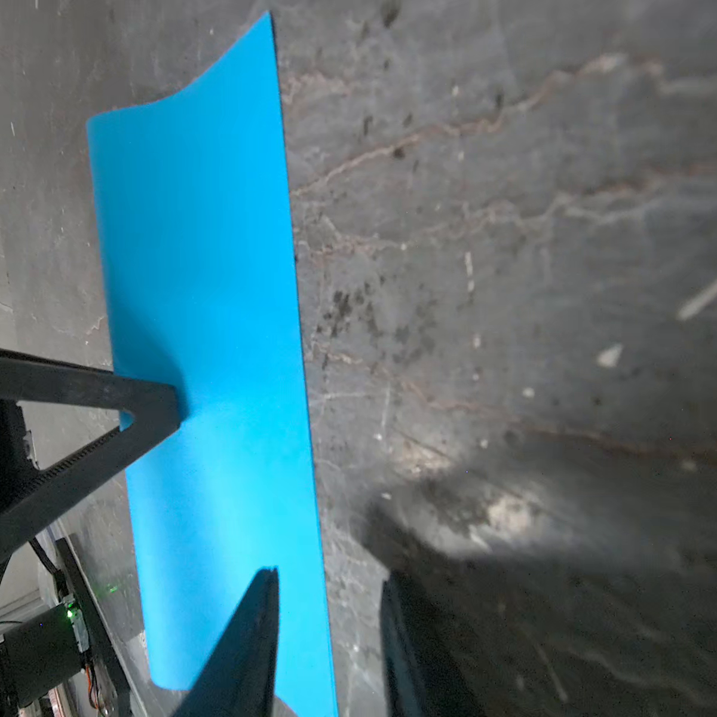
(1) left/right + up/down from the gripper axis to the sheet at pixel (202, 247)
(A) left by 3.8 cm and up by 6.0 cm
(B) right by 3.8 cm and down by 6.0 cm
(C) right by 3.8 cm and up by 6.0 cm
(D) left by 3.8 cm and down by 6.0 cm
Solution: (A)
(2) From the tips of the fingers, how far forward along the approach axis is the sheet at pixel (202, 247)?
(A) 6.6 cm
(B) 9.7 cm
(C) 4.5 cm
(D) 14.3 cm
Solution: (A)
